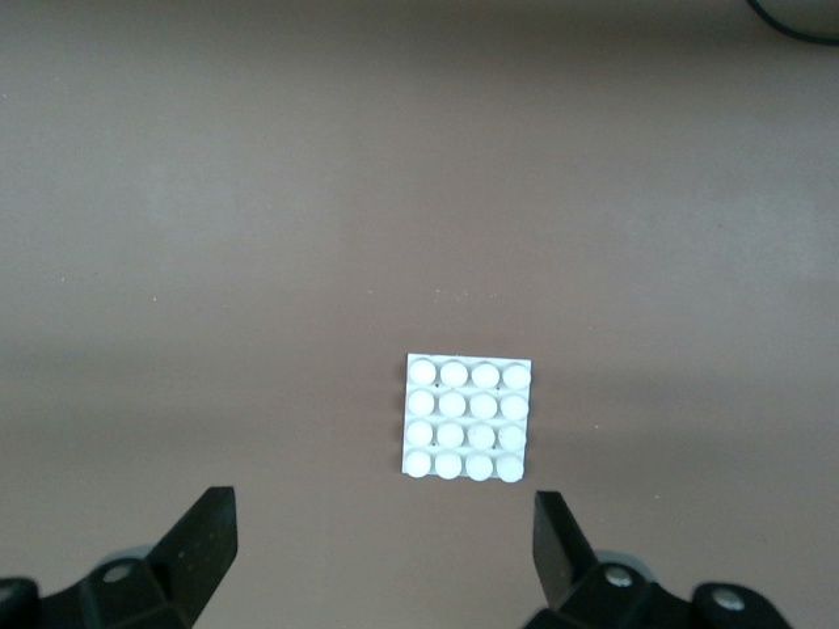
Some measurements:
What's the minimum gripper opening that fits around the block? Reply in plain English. The width of the block is 0.125 metres.
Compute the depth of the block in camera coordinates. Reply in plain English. The block lies at roughly 0.523 metres from the camera.
